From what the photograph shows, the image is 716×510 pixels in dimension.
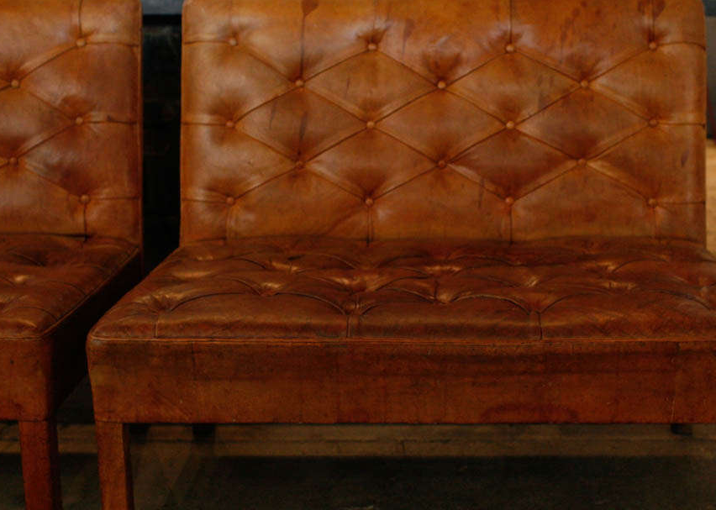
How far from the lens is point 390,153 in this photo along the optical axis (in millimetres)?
1802

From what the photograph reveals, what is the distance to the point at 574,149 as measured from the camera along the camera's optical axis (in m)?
1.80

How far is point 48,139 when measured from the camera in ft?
5.97

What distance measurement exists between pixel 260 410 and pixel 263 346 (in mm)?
91

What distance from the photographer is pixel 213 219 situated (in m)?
1.81

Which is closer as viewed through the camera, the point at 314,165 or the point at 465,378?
the point at 465,378

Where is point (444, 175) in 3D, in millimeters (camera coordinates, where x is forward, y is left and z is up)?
(1810, -152, 141)

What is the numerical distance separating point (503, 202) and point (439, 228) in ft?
0.40

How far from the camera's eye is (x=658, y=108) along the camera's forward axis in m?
1.79

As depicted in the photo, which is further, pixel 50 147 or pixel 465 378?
pixel 50 147

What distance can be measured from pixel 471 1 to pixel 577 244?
18.5 inches

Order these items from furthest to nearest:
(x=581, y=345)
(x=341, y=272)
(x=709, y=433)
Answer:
(x=709, y=433) → (x=341, y=272) → (x=581, y=345)

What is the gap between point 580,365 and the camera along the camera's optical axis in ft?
4.32

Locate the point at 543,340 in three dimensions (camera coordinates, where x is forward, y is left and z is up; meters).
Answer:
(1.31, -0.24, -0.11)

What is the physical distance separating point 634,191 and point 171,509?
948 mm

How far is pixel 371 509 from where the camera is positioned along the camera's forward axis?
5.31 ft

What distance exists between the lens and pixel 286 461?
1.80 meters

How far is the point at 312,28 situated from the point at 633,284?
72cm

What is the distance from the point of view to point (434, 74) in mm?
1808

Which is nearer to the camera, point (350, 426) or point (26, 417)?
point (26, 417)

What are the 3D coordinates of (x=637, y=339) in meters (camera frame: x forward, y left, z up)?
(1.31, -0.36, -0.11)

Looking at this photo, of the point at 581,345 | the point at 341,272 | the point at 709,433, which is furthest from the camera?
the point at 709,433

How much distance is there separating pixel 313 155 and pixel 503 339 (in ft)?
2.06
